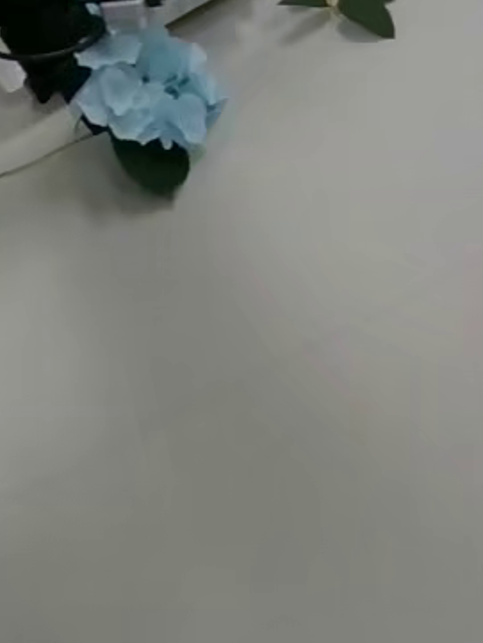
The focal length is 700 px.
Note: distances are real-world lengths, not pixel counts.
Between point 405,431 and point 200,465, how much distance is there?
0.453 feet

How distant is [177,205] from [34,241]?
0.15 metres

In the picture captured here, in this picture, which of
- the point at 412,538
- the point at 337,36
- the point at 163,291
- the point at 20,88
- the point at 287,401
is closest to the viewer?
the point at 412,538

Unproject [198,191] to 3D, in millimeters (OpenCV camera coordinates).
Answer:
(-40, -119, 650)

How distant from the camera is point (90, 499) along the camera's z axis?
488mm

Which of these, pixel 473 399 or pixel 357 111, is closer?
pixel 473 399

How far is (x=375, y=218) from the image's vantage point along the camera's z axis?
0.56m

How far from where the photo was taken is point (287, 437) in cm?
47.0

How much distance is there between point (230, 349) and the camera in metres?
0.53

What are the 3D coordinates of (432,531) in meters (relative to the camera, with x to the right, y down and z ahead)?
(0.109, 0.121, 0.404)

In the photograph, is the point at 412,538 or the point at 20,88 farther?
the point at 20,88

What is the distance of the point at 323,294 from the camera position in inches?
20.94

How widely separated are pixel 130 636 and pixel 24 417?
20.8 cm

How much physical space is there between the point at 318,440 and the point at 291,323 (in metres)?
0.10

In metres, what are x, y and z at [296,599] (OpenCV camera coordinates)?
(0.032, 0.163, 0.404)

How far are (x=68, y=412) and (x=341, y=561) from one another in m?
0.25

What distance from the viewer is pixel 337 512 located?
1.403 feet

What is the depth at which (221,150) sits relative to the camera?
675 mm

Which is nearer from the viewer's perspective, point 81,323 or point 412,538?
point 412,538

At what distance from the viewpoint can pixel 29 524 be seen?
1.613 feet

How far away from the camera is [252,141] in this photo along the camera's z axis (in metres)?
0.67

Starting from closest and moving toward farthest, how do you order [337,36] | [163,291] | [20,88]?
[163,291]
[337,36]
[20,88]

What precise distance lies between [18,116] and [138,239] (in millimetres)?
323
